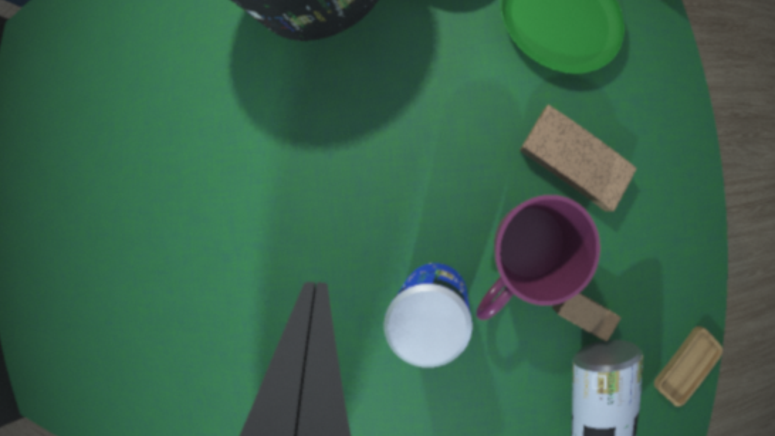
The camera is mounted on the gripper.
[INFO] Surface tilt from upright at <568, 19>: 90°
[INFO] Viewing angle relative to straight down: 10°
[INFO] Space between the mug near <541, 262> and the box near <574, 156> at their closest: 3.1cm
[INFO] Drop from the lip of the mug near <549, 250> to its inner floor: 8.0cm
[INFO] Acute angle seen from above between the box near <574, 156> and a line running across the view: 34°
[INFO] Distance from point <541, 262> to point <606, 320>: 9.4cm
